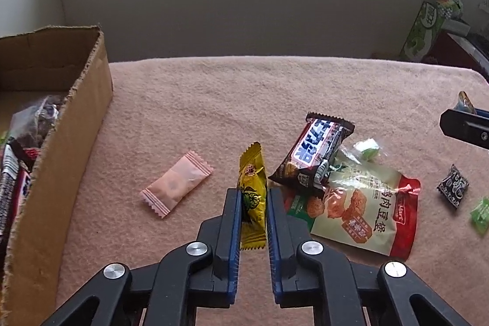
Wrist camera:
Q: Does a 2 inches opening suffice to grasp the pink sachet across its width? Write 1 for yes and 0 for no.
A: 1
